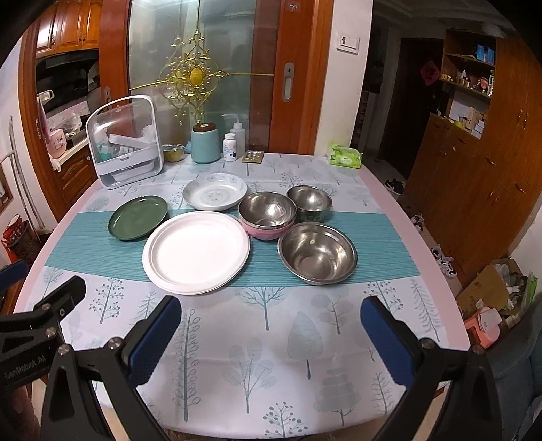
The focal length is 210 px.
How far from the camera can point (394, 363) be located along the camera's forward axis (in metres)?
0.065

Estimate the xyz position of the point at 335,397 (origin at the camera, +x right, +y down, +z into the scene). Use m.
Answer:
(0.095, 0.255, 0.219)

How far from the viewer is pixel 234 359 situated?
0.867 feet

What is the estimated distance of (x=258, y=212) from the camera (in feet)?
1.537

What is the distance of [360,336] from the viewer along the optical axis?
0.299 m

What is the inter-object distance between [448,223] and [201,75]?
2.037 metres

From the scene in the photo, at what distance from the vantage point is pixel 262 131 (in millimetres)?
829

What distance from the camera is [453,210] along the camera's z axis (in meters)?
1.334

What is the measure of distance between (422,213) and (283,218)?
1.972 m

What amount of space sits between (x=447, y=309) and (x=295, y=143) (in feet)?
2.579

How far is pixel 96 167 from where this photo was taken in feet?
1.687

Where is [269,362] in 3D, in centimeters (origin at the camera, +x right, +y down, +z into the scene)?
(-0.3, 20.9, 26.5)

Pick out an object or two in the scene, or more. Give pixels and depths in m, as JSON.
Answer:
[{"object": "patterned pale plate", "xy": [214, 191], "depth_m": 0.587}, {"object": "small steel bowl", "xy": [308, 200], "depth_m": 0.527}, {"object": "large steel bowl", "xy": [317, 252], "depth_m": 0.429}, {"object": "big white plate", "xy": [197, 251], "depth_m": 0.423}, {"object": "pink bowl", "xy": [266, 216], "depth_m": 0.470}, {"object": "green plate", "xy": [137, 217], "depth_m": 0.484}]

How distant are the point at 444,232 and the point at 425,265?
153.1 cm

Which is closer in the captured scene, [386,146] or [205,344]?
[205,344]

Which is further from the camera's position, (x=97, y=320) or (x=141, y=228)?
(x=141, y=228)

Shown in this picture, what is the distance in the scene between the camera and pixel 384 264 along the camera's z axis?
0.425 m

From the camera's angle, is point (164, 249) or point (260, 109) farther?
point (260, 109)
